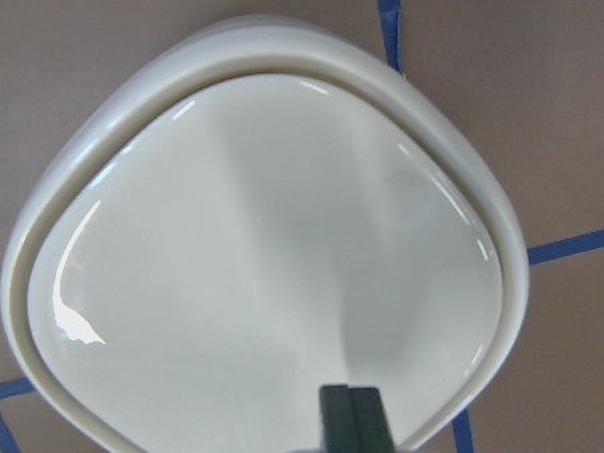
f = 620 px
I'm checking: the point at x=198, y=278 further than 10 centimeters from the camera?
yes
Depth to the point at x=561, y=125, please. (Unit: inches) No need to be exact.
11 inches
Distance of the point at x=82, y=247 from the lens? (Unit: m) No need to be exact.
0.15 meters
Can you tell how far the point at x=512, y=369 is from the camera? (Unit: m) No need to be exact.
0.35 meters
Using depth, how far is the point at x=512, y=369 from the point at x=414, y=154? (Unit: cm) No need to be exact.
24 centimeters
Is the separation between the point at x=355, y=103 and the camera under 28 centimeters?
yes
